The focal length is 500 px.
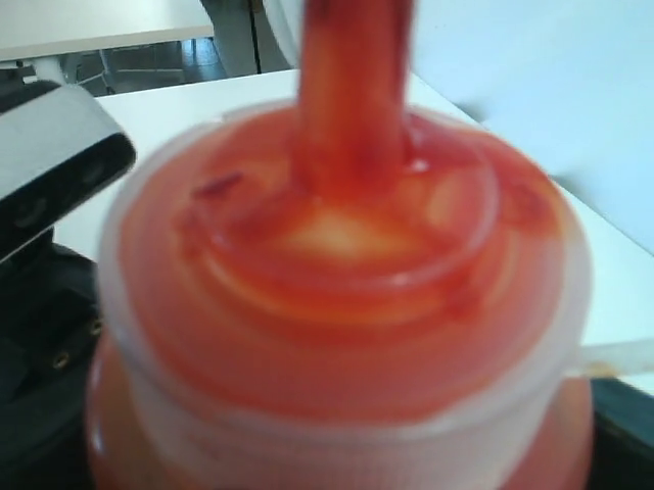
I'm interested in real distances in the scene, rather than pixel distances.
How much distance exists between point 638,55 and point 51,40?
1062mm

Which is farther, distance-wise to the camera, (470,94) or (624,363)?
(470,94)

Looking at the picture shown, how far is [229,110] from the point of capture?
0.722 metres

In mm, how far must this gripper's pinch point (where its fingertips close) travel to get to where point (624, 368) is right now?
317

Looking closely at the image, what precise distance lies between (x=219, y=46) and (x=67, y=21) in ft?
5.933

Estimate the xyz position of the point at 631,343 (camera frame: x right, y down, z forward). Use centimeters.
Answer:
(23.0, 8.9, 38.4)

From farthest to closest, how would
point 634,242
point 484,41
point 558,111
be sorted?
point 484,41 → point 558,111 → point 634,242

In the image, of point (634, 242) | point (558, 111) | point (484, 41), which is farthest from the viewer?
point (484, 41)

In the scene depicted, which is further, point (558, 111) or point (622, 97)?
point (558, 111)

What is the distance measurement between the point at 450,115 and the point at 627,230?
0.284 metres

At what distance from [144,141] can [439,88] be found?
1.426ft

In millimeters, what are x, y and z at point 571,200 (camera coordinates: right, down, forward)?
(263, -27, 543)

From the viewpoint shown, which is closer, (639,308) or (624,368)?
(624,368)

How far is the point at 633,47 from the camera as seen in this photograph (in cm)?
43.4

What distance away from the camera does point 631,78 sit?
44.5cm

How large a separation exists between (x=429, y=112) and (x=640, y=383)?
44.7 cm

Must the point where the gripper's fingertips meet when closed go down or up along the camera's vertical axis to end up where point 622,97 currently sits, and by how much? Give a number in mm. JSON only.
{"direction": "up", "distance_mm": 149}

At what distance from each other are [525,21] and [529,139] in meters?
0.131

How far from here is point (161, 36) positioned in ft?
3.647

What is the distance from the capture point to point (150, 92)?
789mm

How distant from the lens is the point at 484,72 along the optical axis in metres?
0.652

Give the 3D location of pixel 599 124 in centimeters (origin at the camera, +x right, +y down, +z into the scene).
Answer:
(26.6, -9.9, 49.4)

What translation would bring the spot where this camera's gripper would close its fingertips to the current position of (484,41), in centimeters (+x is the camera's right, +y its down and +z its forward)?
(19.7, -26.5, 51.6)

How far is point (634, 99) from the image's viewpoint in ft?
1.470

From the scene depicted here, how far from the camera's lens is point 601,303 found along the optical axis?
0.424 meters

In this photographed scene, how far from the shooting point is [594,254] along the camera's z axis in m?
0.472
